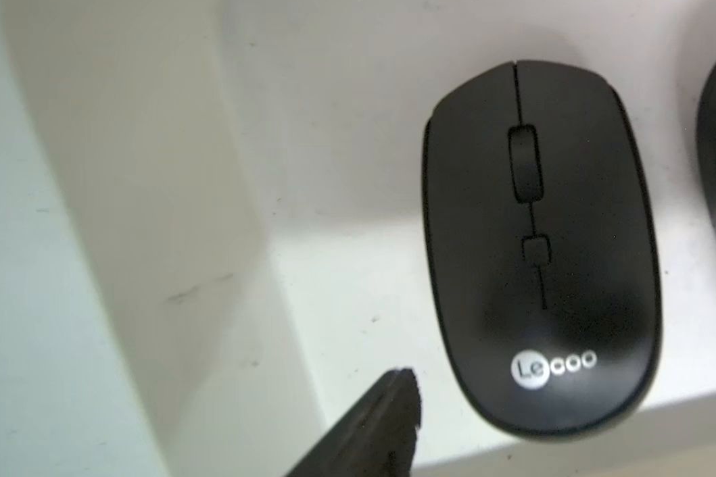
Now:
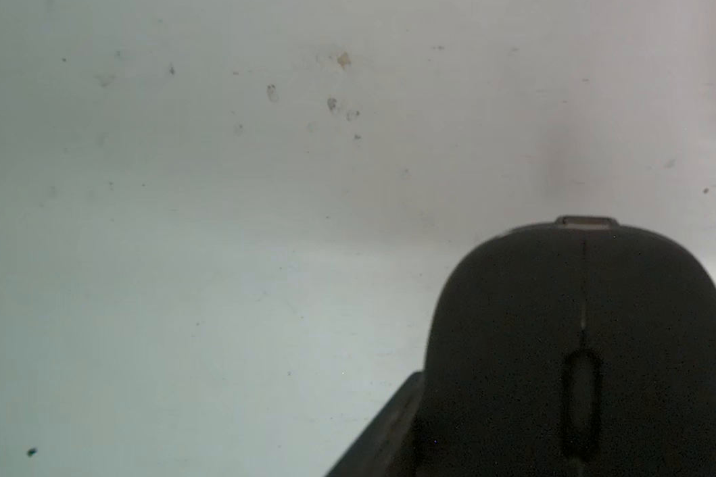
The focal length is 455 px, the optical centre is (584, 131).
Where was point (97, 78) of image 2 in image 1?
out of view
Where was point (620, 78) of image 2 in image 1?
[132, 436]
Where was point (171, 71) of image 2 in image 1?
out of view
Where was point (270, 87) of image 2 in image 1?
out of view
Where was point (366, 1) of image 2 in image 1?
out of view
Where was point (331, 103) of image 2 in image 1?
out of view
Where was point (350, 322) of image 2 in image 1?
out of view
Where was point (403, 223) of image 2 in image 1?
out of view
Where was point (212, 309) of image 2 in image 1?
out of view
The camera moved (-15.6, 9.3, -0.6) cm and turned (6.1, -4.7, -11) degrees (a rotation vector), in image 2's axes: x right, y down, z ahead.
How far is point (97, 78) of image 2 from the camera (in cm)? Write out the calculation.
Same point in image 1: out of view, so can't triangulate
Estimated depth ~ 16.0 cm
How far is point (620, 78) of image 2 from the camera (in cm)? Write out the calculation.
Same point in image 1: (132, 436)
Lens distortion: small, but non-square pixels can throw off triangulation
Estimated depth ~ 14.9 cm
